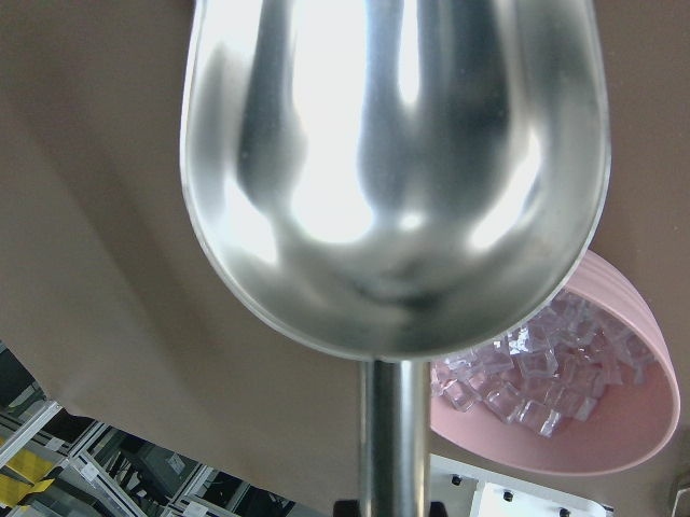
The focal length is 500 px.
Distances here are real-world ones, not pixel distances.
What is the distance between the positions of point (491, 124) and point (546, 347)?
258 millimetres

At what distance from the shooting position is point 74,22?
1.418 ft

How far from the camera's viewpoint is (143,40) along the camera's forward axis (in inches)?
16.13

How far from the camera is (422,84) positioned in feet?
0.481

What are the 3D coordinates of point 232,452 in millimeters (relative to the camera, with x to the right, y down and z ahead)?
(-215, 370, 940)

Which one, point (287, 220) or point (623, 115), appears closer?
point (287, 220)

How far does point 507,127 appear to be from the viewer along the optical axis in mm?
145

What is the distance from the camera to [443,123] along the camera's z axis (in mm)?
147

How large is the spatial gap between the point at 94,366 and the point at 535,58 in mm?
1054

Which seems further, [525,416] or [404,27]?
[525,416]

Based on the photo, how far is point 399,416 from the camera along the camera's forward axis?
0.108 m

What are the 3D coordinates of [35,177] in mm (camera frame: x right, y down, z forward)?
(-395, -101, 632)

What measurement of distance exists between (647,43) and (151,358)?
796 mm

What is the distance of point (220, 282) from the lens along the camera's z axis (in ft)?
1.926

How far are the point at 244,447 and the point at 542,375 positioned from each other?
0.663 m

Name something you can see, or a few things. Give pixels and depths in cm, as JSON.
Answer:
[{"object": "pink bowl", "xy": [604, 431], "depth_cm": 35.3}, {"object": "scoop", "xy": [392, 163], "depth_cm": 14.8}]

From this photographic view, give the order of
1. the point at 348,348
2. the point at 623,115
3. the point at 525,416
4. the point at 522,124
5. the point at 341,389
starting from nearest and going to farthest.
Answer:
1. the point at 348,348
2. the point at 522,124
3. the point at 623,115
4. the point at 525,416
5. the point at 341,389

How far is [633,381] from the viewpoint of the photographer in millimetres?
333
